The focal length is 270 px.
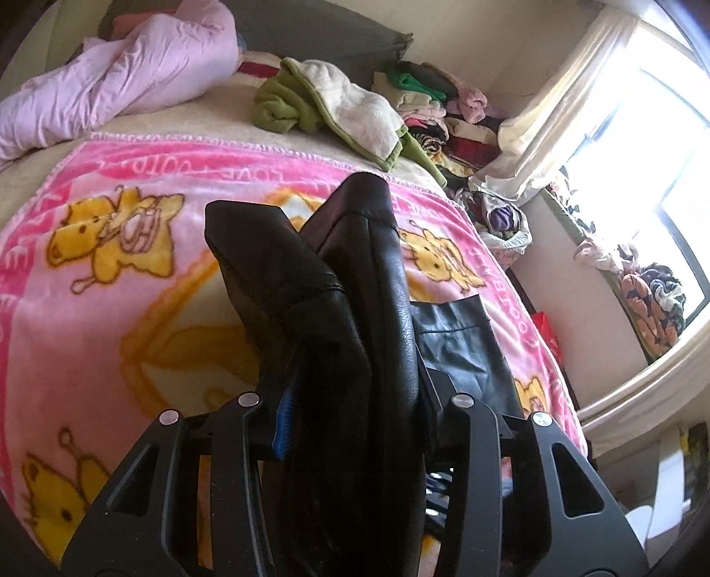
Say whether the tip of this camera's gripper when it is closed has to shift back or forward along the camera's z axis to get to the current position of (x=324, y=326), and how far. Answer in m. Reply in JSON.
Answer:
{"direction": "back", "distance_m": 0.029}

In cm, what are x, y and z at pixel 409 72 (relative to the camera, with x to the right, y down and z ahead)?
(32.7, -125.6, 125.2)

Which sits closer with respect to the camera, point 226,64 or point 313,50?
point 226,64

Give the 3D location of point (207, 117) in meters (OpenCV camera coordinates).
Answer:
(-0.410, -0.460, 0.577)

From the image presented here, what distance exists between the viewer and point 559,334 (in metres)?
1.378

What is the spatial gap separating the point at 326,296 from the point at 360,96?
3.097ft

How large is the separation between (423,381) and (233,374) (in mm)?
207

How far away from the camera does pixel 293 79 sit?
2.022ft

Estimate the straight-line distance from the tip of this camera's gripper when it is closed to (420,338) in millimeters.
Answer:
196

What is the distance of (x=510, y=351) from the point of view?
448 millimetres

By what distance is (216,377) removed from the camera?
0.223 metres

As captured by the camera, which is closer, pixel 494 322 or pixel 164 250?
pixel 164 250

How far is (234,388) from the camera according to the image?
22.5cm

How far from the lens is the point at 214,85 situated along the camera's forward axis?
67.6cm

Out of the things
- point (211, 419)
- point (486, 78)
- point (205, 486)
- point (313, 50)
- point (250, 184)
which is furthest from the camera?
point (486, 78)

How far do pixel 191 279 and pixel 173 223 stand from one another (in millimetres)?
96

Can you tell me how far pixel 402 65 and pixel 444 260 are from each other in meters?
1.498

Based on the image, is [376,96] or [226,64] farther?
[376,96]

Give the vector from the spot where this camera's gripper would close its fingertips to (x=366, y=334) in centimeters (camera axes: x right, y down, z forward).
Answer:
(0.5, -1.6, -3.1)

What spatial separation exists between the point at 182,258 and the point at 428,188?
77.3cm

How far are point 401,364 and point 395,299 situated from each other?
0.088 feet

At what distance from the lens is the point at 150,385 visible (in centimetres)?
18.4

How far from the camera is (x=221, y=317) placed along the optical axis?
0.869 feet

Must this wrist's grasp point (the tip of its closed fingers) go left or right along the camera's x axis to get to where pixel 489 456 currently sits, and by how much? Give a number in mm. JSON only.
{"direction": "right", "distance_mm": 33}

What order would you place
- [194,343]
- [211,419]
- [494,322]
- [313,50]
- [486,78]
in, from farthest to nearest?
1. [486,78]
2. [313,50]
3. [494,322]
4. [194,343]
5. [211,419]

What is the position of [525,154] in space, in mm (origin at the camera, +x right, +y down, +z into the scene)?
(1125, -846, 1396)

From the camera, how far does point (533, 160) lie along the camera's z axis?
1.389 m
